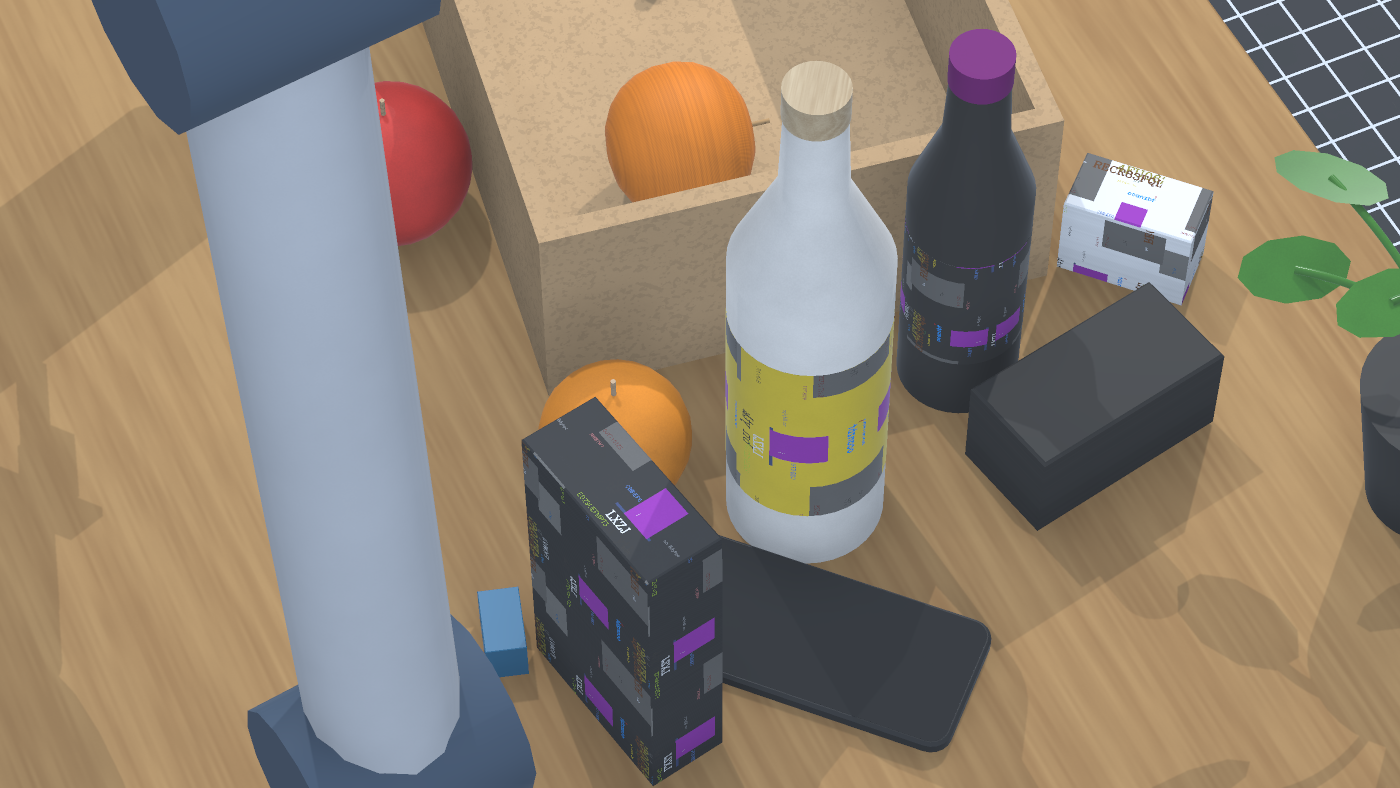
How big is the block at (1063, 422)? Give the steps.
Physical size ≈ 12.4 cm
Endpoints: (983, 473), (1202, 336)
Size in pixels = √((1202 - 983)² + (473 - 336)²) = 258 px
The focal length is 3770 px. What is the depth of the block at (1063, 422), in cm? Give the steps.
Depth = focal length · physical size / size in pixels = 3770 · 12.4 / 258 = 181.2 cm
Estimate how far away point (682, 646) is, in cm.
164.5
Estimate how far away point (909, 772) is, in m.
1.726
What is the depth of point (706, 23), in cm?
199.4
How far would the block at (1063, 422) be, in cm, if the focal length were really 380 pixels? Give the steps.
Depth = focal length · physical size / size in pixels = 380 · 12.4 / 258 = 18.3 cm
